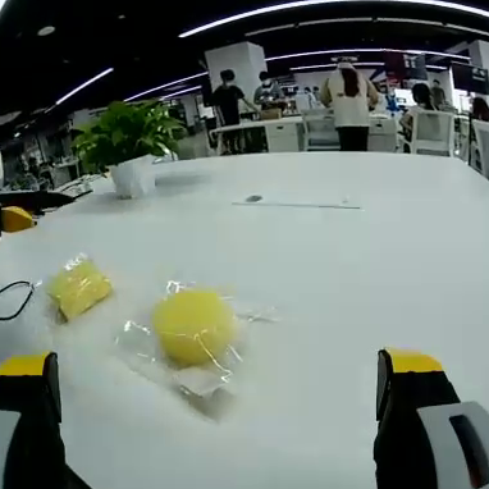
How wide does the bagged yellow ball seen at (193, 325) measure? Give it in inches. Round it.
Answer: 3in
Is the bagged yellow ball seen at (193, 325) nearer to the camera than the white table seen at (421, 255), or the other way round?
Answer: The bagged yellow ball
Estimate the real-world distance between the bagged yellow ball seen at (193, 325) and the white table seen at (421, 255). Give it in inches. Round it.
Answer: 13in
